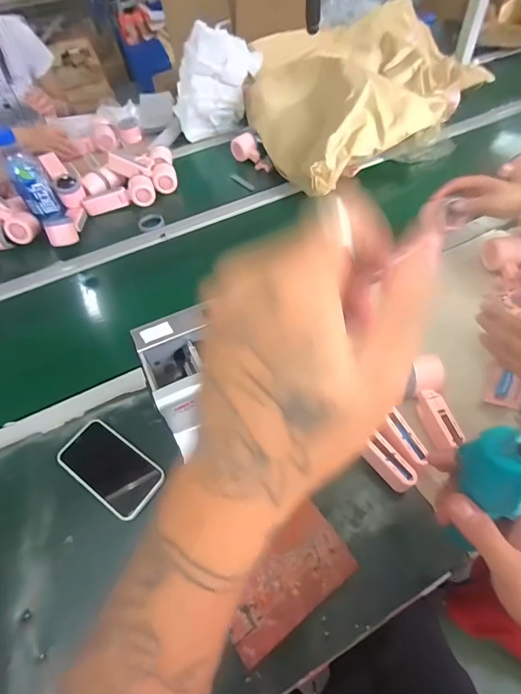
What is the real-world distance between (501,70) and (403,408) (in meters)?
1.637

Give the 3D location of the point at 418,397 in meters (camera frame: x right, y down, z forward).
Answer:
(0.218, 0.070, 0.500)

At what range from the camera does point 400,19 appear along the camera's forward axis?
3.877 ft

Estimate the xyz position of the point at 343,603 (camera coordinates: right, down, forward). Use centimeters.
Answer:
(9.1, 28.0, 39.7)

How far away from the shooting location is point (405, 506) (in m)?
0.449

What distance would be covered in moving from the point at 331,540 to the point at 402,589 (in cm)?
9.7

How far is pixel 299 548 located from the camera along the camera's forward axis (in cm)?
39.3

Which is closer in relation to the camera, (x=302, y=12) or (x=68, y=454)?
(x=68, y=454)

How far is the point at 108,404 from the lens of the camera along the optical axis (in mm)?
567

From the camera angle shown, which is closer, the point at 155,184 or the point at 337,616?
the point at 337,616

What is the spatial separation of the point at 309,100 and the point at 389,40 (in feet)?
1.166

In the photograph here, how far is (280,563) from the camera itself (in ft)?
1.271

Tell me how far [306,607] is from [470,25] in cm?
167.4

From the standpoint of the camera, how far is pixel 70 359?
1.180 m

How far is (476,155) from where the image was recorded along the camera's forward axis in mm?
901

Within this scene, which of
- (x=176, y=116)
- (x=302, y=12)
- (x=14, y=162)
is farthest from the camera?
(x=302, y=12)

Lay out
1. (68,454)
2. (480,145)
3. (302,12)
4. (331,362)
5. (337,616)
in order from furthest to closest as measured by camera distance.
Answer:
1. (302,12)
2. (480,145)
3. (68,454)
4. (337,616)
5. (331,362)

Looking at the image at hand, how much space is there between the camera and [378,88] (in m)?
0.817

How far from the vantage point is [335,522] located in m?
0.441

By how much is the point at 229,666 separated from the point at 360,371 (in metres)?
0.396

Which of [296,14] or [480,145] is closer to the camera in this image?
[480,145]

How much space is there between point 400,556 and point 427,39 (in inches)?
61.31

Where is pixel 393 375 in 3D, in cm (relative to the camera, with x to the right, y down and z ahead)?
(5.0, 1.1, 13.6)
